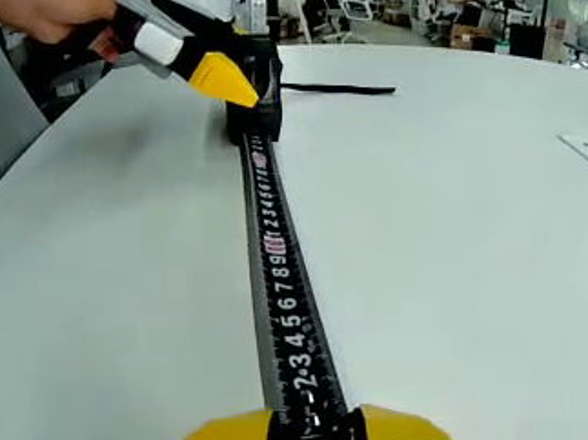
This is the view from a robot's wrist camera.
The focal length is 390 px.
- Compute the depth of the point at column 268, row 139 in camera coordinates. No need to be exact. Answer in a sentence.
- It's about 30 cm away.
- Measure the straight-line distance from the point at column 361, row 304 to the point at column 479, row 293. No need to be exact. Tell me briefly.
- 6 cm or so.
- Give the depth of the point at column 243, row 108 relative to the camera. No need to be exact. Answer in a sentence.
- That's 30 cm.
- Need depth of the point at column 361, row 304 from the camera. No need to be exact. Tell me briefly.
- Somewhere near 18 cm.
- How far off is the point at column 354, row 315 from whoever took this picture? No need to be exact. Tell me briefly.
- Approximately 17 cm.
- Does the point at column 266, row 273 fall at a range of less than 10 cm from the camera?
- nope
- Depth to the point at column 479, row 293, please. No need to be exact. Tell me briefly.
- 18 cm from the camera.
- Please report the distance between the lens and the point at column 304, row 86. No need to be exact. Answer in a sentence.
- The camera is 43 cm from the point at column 304, row 86.
